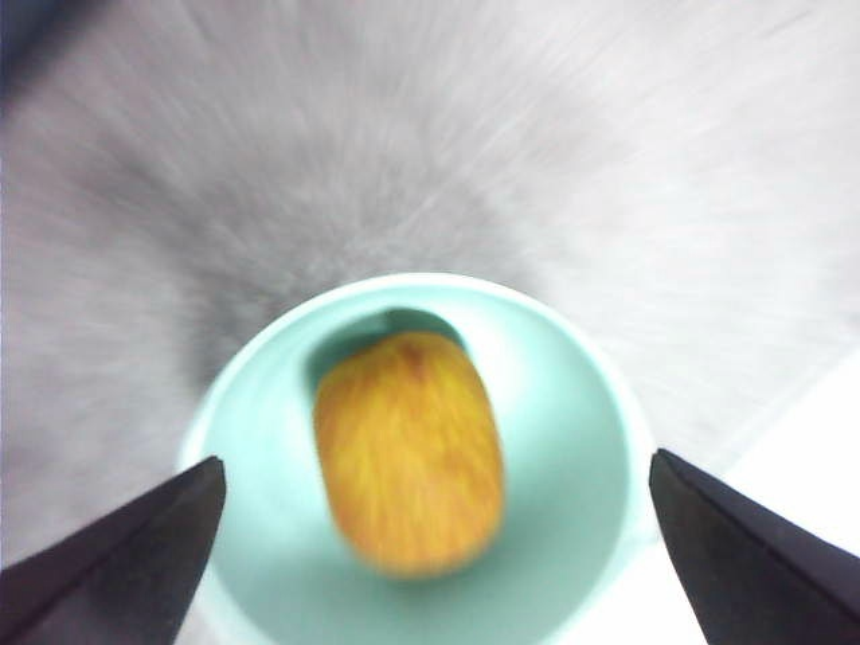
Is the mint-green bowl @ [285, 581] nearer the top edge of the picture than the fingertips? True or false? false
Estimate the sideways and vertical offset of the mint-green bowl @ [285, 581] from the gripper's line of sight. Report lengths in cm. 4.7 cm to the left, then 6.4 cm down
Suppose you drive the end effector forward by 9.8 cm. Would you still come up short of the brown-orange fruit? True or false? false
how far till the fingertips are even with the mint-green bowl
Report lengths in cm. about 3.8 cm
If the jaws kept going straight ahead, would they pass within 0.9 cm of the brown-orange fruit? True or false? false
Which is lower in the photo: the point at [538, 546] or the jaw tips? the point at [538, 546]
